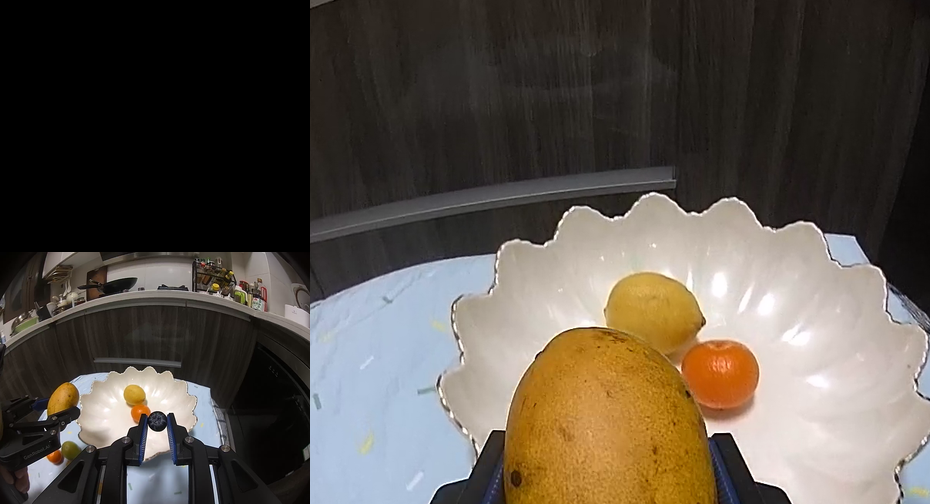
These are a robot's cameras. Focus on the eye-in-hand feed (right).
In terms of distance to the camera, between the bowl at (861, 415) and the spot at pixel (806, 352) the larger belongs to the spot at pixel (806, 352).
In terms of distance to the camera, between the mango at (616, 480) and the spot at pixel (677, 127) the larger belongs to the spot at pixel (677, 127).
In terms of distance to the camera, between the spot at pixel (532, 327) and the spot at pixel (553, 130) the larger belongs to the spot at pixel (553, 130).
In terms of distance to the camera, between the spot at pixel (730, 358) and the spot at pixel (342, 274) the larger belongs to the spot at pixel (342, 274).
